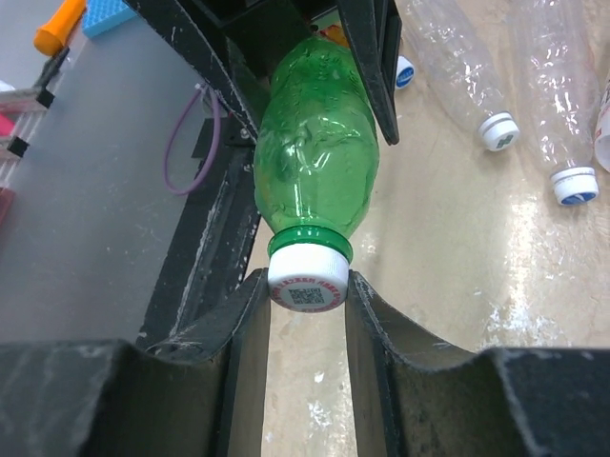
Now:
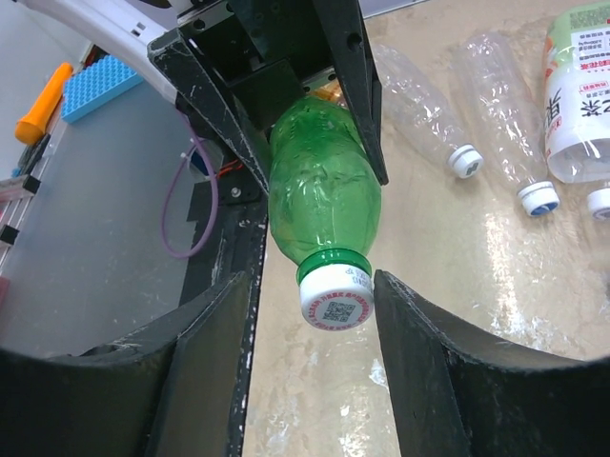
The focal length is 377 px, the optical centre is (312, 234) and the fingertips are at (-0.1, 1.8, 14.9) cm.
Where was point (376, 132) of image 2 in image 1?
[384, 83]
